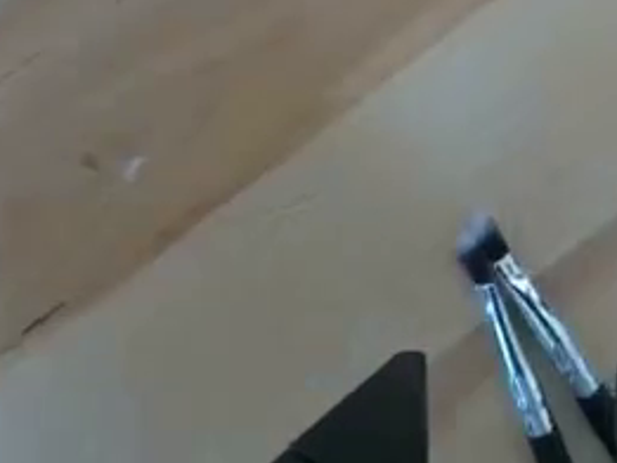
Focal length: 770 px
Give me the range from the camera to pixel column 17, row 324. 13.3 cm.
Give the depth of pixel column 544, row 69 relative to the camera. 12.8 cm.
What's the z-distance of pixel column 431, row 424 from the camera? 13.9 cm.
what depth is pixel column 10, row 357 at 13.4 cm.
